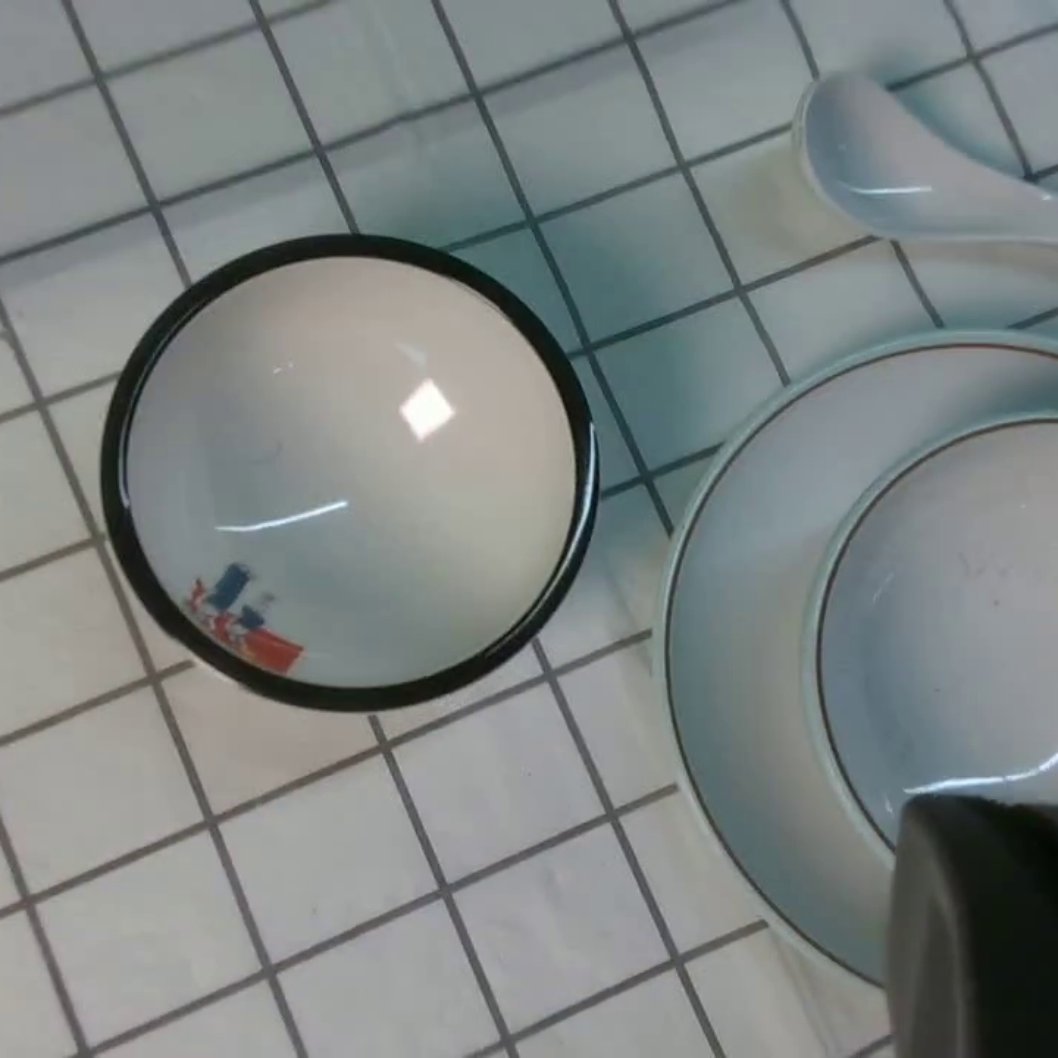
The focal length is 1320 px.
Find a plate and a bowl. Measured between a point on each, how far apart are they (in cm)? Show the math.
Plate: pixel (898, 398), depth ≈ 35.4 cm
Bowl: pixel (350, 472), depth ≈ 33.1 cm
Difference across the image ≈ 14.5 cm
Depth difference = 35.4 - 33.1 = 2.3 cm
Total distance = √(difference across the image² + depth difference²) = √(14.5² + 2.3²) = 14.7 cm
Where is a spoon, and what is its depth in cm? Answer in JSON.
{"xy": [891, 178], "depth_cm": 37.8}
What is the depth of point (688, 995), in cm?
33.7
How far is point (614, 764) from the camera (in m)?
0.35
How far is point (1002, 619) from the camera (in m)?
0.35
